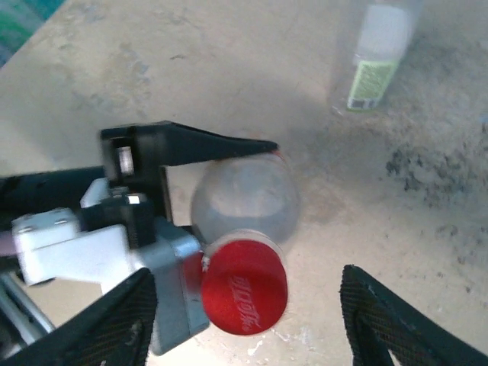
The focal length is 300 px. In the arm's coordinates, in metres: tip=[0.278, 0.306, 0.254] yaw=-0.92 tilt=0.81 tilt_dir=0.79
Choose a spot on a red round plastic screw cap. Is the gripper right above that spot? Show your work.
Red round plastic screw cap: at (244, 288)
Going straight down, the gripper lands at: (248, 283)
Gap right in the image ≈ -0.001 m
Gap up in the image ≈ -0.002 m
Image right, in the arm's axes = (cos(yaw), sin(yaw)) = (cos(-0.92), sin(-0.92)) = (0.606, -0.796)
Image up, in the arm's axes = (-sin(yaw), cos(yaw)) = (0.796, 0.606)
Move = gap right × image right + gap up × image up = -0.001 × (0.606, -0.796) + (-0.002) × (0.796, 0.606) = (-0.002, 0.000) m
Target = tip + move = (0.278, 0.306) + (-0.002, 0.000) = (0.276, 0.306) m
Distance to move = √((-0.002)² + 0.000²) = 0.002 m
Lined up (within 0.02 m)? 0.002 < 0.02, so yes
